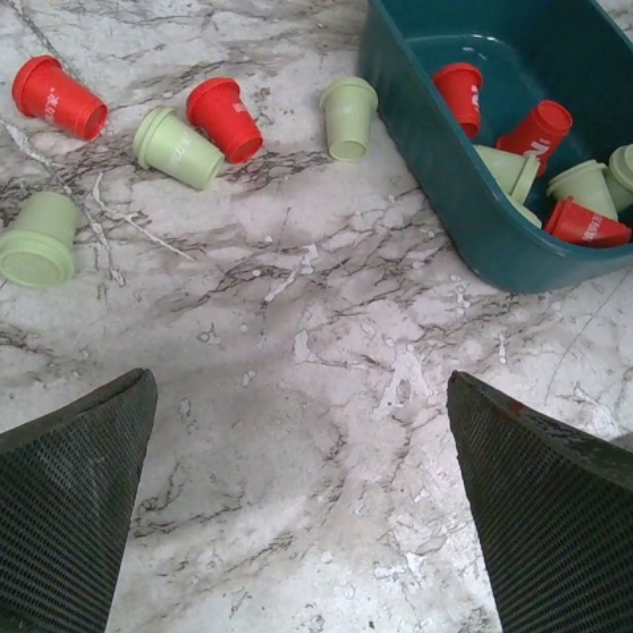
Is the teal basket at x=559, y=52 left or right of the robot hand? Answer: right
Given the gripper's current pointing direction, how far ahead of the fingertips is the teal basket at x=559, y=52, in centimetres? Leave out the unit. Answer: 30.5
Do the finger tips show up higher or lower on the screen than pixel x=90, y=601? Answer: higher
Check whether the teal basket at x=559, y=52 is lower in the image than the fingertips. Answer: no
